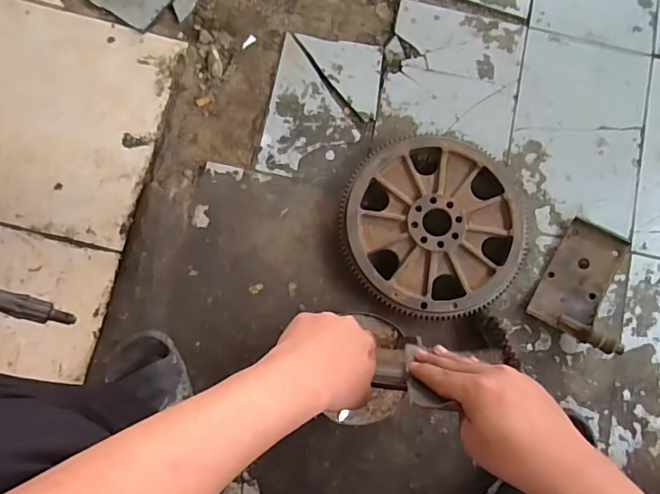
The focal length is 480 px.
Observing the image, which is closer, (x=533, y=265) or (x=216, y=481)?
(x=216, y=481)

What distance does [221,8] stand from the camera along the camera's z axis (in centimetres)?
90.5

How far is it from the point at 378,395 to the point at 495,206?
37.9cm

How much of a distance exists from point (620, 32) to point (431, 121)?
0.391 metres

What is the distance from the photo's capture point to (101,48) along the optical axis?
883 mm

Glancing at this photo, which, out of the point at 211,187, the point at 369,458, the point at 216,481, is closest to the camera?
the point at 216,481

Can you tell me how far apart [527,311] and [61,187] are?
0.810 m

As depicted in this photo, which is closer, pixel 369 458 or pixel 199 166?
pixel 369 458

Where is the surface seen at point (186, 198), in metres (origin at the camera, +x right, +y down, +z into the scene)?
(-0.235, -0.077, 0.834)

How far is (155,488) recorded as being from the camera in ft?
0.980

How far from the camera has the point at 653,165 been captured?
833 millimetres

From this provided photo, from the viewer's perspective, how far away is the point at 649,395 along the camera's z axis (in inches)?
30.09

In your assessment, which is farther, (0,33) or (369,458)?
(0,33)

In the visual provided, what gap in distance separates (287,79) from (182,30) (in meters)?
0.201

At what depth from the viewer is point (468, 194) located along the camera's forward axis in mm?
804

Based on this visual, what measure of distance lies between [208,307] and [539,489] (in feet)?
1.966

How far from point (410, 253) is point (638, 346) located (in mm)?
435

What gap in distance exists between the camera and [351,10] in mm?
907

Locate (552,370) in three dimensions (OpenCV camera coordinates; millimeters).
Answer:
(380, 212, 778)

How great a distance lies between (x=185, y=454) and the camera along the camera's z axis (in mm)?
317

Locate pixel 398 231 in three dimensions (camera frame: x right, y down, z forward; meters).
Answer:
(0.115, -0.023, 0.798)

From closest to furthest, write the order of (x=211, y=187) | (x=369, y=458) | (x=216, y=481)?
(x=216, y=481) → (x=369, y=458) → (x=211, y=187)

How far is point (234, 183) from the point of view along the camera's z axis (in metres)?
0.844
